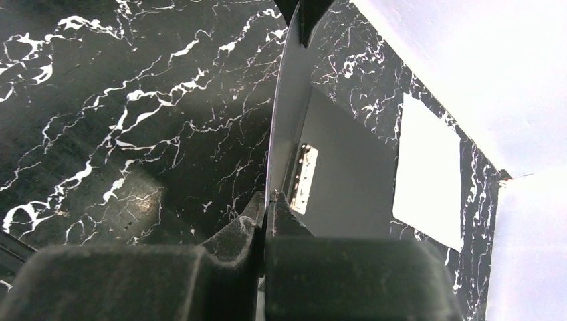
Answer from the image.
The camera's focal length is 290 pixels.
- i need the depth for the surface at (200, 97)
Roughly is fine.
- 39 centimetres.
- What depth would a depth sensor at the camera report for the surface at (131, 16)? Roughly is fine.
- 37 centimetres.
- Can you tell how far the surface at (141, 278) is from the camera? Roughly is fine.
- 3 centimetres.
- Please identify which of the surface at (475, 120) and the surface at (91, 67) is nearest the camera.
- The surface at (91, 67).
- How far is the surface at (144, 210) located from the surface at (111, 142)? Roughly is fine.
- 8 centimetres.
